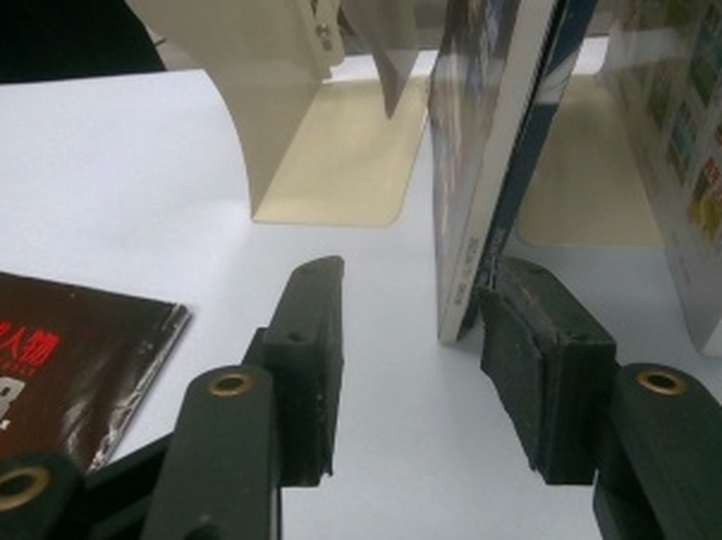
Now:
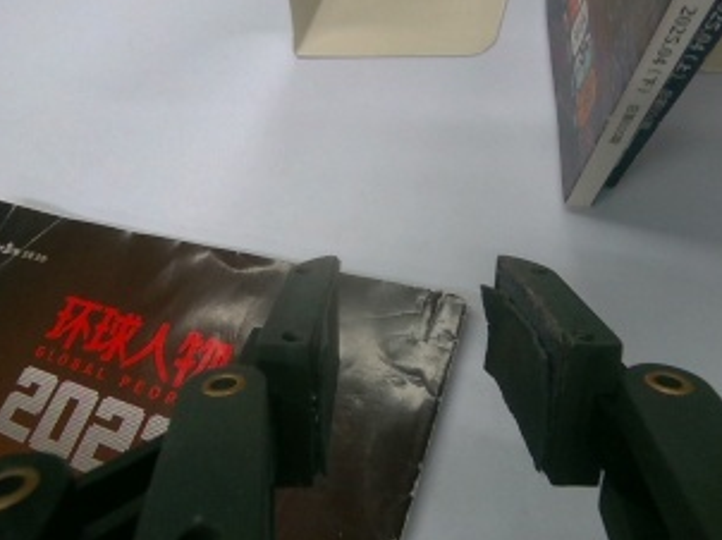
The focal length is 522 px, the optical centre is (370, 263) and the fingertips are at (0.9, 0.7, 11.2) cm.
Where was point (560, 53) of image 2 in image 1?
[438, 231]
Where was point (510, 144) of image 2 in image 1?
[402, 295]
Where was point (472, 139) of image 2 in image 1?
[377, 291]
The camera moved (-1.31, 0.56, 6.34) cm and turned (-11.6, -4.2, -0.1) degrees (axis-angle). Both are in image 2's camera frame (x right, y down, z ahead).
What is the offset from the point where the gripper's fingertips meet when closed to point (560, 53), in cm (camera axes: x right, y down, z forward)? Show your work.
Same point in image 1: (438, 231)
Lens distortion: small
Without the rotation = (438, 231) rotated by (11.6, 4.2, 0.1) degrees = (481, 121)
Shift in x = 481 - 560 = -79 px
Pixels from centre = 481 - 370 = 111 px
Depth = (focal length × move right - pixels from centre × move ahead) / shift = (522 × (-1.31) - 111 × 6.34) / (-79) = (-683.82 - 703.74) / (-79) = -1387.56 / (-79) = 17.6 cm
Right of the camera ≈ 6.5 cm
Down from the camera ≈ -7.2 cm
Offset = (right, down, depth) - fingertips = (6.5, -7.2, 17.6) - (0.9, 0.7, 11.2) = (5.6, -7.9, 6.4) cm
If I closed now, would that point be between the fingertips? no
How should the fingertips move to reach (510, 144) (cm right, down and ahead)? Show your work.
Same point in image 1: (402, 295)
Lens distortion: small
Without the rotation = (402, 295) rotated by (11.6, 4.2, 0.1) degrees = (441, 189)
Shift in x = 441 - 510 = -69 px
Pixels from centre = 441 - 370 = 71 px
Depth = (focal length × move right - pixels from centre × move ahead) / shift = (522 × (-1.31) - 71 × 6.34) / (-69) = (-683.82 - 450.14) / (-69) = -1133.96 / (-69) = 16.4 cm
Right of the camera = (x - centre x) × depth / focal length = (510 - 370) × 16.4 / 522 = 4.4 cm
Down from the camera = (y - centre y) × depth / focal length = (144 - 263) × 16.4 / 522 = -3.7 cm
Offset = (right, down, depth) - fingertips = (4.4, -3.7, 16.4) - (0.9, 0.7, 11.2) = (3.5, -4.4, 5.2) cm
If I closed now, would that point be between the fingertips? no
